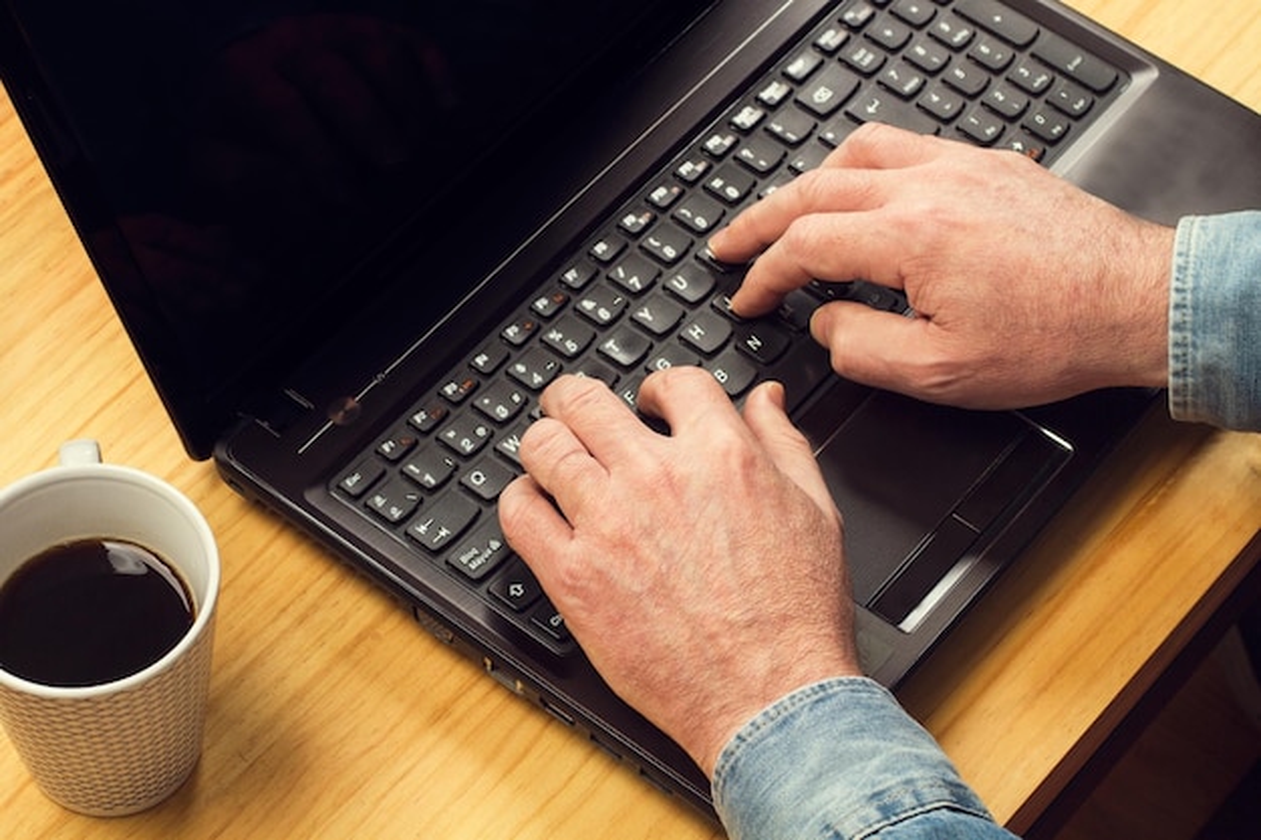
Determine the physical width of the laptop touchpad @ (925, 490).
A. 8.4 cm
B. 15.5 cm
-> A
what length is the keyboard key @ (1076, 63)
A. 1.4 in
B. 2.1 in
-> A
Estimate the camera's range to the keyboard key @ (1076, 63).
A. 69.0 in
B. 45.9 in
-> B
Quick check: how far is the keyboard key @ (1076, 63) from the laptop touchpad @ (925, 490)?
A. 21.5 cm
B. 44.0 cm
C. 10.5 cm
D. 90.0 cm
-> A
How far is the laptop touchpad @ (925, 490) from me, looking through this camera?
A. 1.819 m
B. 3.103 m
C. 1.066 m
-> C
